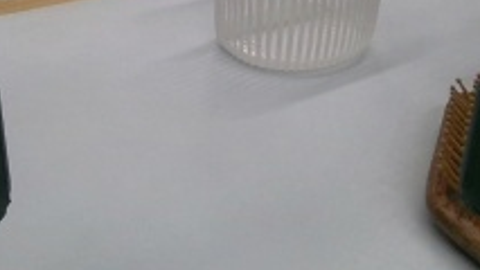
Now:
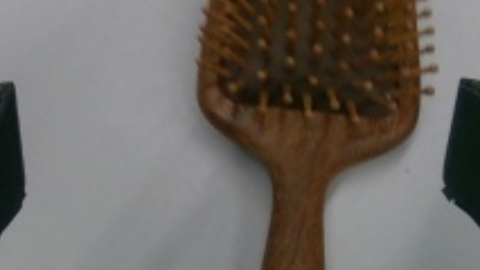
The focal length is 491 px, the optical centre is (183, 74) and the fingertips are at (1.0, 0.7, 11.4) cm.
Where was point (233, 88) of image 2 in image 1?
[456, 197]
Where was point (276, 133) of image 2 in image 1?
out of view
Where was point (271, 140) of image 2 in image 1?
out of view
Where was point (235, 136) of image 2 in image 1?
[454, 233]
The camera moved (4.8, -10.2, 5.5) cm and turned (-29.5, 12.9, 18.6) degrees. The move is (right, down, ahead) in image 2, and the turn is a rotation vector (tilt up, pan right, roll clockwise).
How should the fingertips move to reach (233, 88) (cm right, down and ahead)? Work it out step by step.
In image 1: (456, 197)
Lens distortion: small
Corrected for the turn = (456, 197) rotated by (29.5, -12.9, -18.6) degrees = (317, -131)
Disparity in y = -131 − 88 = -219 px
Pixels from centre = -131 − 74 = -205 px
Depth = (focal length × move down − pixels from centre × move ahead) ÷ disparity = (491 × (-10.2) − (-205) × 5.5) ÷ (-219) = (-5008.2 − (-1127.5)) ÷ (-219) = -3880.7 ÷ (-219) = 17.7 cm
Right of the camera = (x − centre x) × depth ÷ focal length = (233 − 183) × 17.7 ÷ 491 = 1.8 cm
Down from the camera = (y − centre y) × depth ÷ focal length = (88 − 74) × 17.7 ÷ 491 = 0.5 cm
From the fingertips = (right, down, depth) − fingertips = (1.8, 0.5, 17.7) − (1.0, 0.7, 11.4) = (0.8, -0.2, 6.3) cm
Would the fingertips close on that exact spot? no
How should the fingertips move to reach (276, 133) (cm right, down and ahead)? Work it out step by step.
In image 1: out of view, so can't triangulate
Depth ≈ 16.9 cm
Right of the camera = (x − centre x) × depth ÷ focal length = (276 − 183) × 16.9 ÷ 491 = 3.2 cm
Down from the camera = (y − centre y) × depth ÷ focal length = (133 − 74) × 16.9 ÷ 491 = 2.0 cm
From the fingertips = (right, down, depth) − fingertips = (3.2, 2.0, 16.9) − (1.0, 0.7, 11.4) = (2.2, 1.3, 5.5) cm
Would the fingertips close on that exact spot? no
